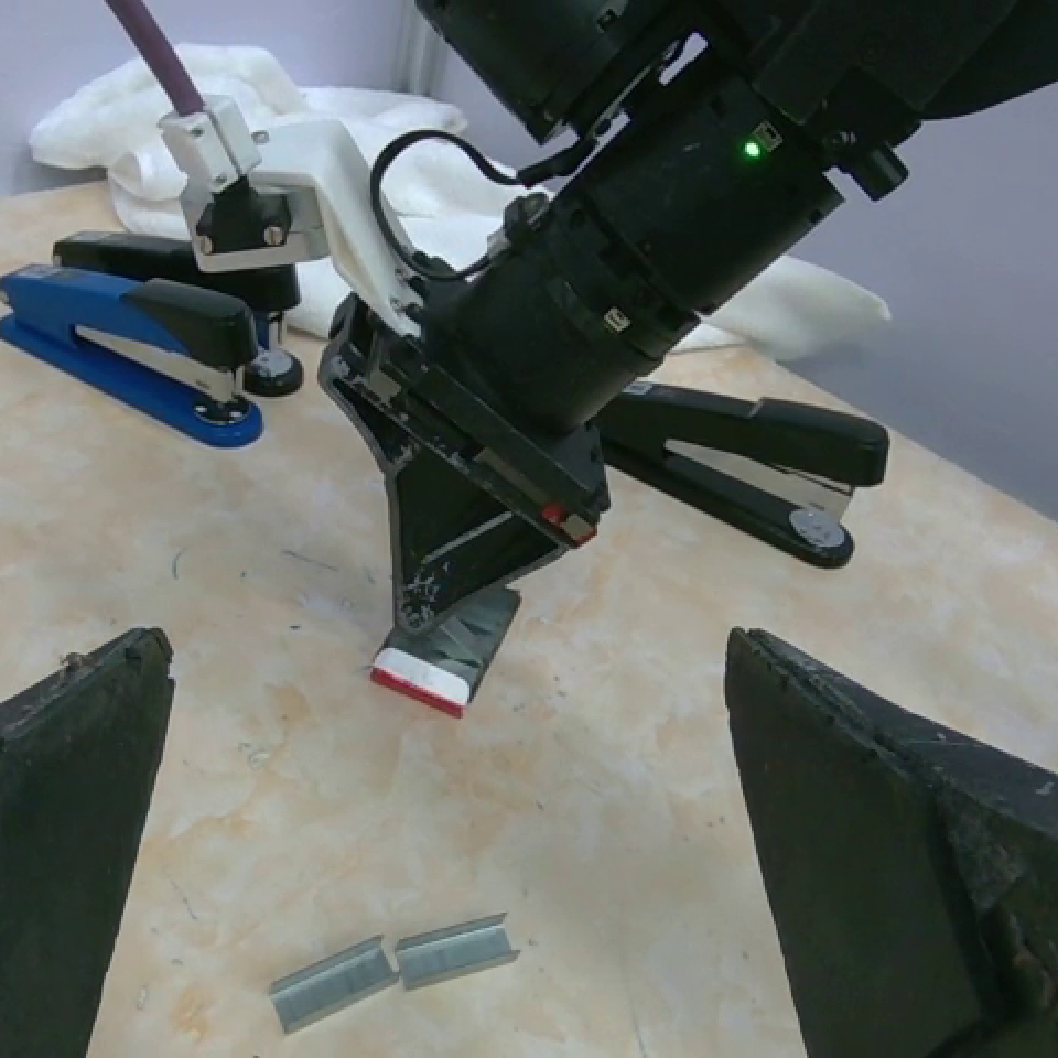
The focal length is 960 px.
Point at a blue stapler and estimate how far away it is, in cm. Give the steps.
Pixel: (153, 340)
Endpoints: (120, 400), (150, 280)
Apparent size = √((150 − 120)² + (400 − 280)²) = 124 px
Physical size ≈ 6.2 cm
Depth = focal length × physical size ÷ apparent size = 960 × 6.2 ÷ 124 = 48.0 cm
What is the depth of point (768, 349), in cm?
64.0
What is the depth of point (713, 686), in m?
0.40
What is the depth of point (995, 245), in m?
0.58
